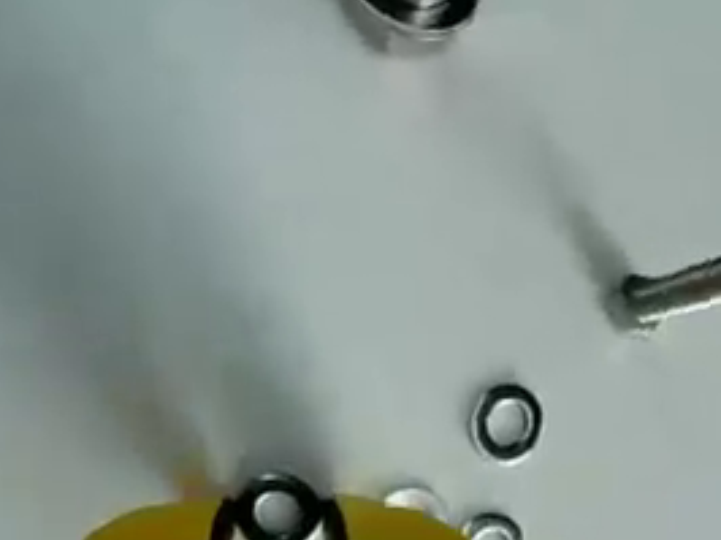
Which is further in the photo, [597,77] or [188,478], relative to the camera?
[597,77]

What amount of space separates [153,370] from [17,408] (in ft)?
0.12

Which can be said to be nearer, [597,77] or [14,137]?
[14,137]

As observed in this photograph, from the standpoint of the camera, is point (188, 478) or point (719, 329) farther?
point (719, 329)

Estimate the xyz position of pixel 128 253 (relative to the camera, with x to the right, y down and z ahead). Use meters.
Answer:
(-0.053, -0.004, 0.125)

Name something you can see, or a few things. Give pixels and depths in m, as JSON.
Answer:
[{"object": "washer", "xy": [277, 516], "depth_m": 0.119}, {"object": "smaller stud", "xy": [714, 280], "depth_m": 0.103}, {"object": "white bench", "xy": [50, 139], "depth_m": 0.127}]

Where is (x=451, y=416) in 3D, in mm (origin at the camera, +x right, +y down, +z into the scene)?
(22, 34, 130)

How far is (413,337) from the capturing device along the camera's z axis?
0.13 m

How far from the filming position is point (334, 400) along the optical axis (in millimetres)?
126

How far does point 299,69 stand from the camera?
14.2cm

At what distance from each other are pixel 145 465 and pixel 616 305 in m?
0.12

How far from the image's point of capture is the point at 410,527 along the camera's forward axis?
0.10 m

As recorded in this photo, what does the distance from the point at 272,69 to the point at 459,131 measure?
5.1cm

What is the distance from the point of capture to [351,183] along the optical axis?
0.14 metres

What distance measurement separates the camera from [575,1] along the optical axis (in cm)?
16.3

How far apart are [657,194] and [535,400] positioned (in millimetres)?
71

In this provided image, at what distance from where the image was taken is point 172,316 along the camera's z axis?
12.4 cm

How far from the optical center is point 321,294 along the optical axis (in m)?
0.13
